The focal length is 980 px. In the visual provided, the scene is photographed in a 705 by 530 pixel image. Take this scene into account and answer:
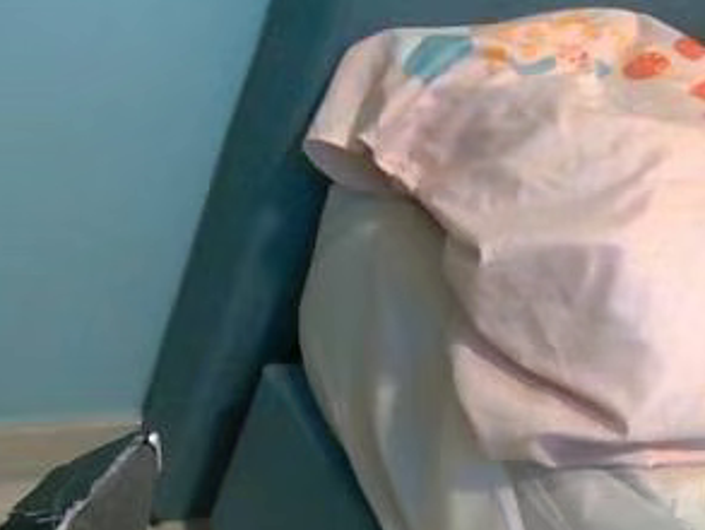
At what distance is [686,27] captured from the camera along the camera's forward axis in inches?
32.47

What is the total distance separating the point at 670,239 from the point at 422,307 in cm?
16.8

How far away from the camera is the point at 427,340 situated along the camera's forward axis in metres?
0.627

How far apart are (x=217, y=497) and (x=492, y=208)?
501 millimetres

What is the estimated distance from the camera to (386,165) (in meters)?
0.672

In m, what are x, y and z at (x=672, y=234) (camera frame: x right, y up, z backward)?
(0.181, 0.017, -0.550)

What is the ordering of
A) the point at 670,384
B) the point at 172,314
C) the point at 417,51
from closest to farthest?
1. the point at 670,384
2. the point at 417,51
3. the point at 172,314

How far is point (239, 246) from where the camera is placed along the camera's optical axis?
80.2 cm

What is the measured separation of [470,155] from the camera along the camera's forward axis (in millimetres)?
605

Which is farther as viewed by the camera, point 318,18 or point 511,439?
point 318,18

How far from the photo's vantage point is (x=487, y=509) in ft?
1.884

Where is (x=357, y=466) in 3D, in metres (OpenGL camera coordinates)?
(0.002, -0.145, -0.694)

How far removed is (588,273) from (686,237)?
6.7 cm

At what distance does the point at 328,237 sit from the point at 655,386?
31.7 centimetres

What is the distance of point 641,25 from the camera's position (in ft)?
2.405

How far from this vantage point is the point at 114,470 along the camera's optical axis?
0.323 ft

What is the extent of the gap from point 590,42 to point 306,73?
205mm

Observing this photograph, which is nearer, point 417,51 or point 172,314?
point 417,51

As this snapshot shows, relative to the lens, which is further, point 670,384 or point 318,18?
point 318,18

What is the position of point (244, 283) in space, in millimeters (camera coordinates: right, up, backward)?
(-91, -16, -805)

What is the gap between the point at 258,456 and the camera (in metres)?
0.817

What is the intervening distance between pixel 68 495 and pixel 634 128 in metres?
0.548

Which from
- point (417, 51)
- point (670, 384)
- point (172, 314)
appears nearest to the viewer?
point (670, 384)
